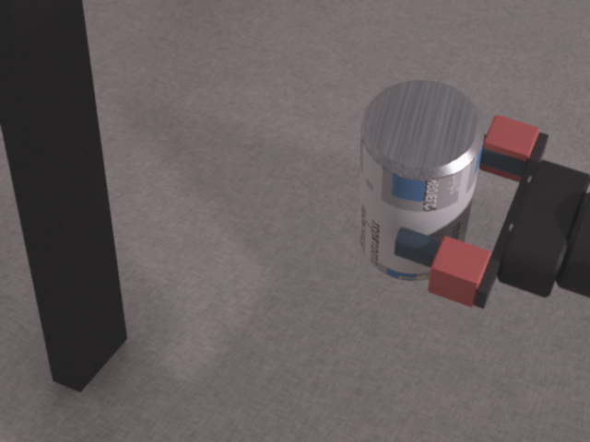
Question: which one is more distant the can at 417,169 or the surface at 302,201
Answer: the surface at 302,201

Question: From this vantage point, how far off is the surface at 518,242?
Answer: around 22.3in

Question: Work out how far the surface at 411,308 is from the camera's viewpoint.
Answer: around 71.0in

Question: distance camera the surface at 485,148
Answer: around 24.2in

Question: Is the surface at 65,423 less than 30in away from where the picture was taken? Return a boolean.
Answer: false

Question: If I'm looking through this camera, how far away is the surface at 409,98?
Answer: around 22.4in

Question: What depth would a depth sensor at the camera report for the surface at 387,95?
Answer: around 22.5in

